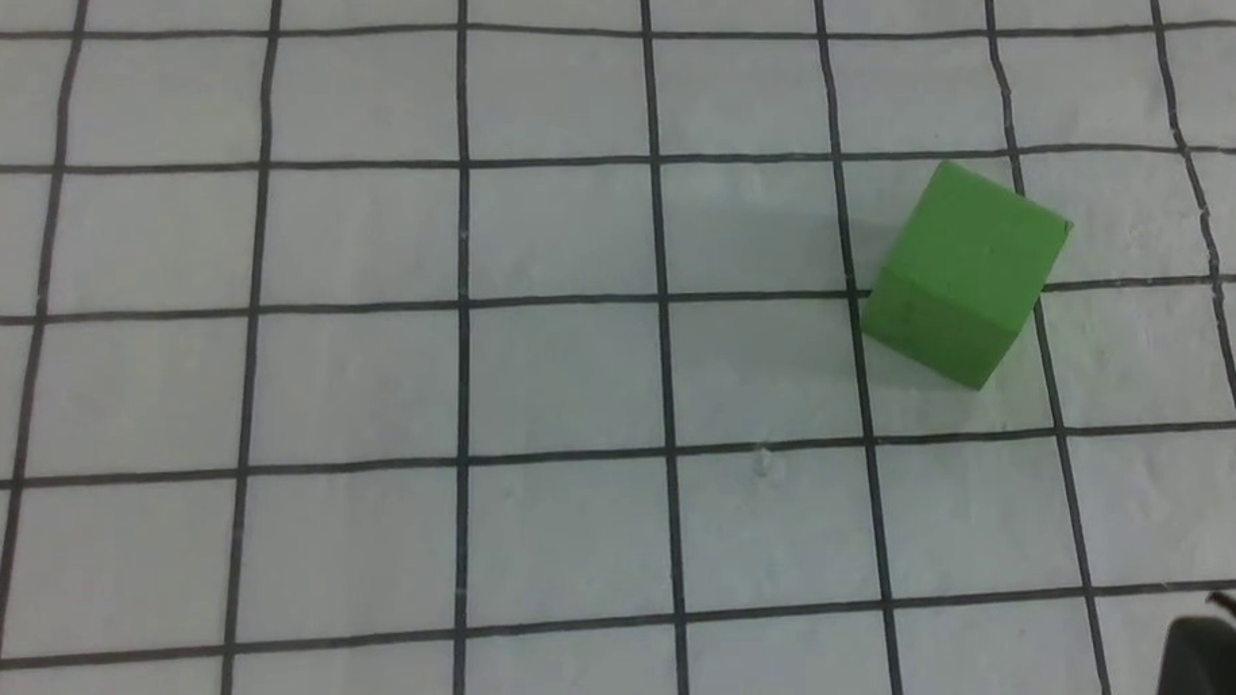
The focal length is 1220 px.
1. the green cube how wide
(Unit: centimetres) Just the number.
3.4
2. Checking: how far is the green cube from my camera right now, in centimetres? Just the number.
27.6
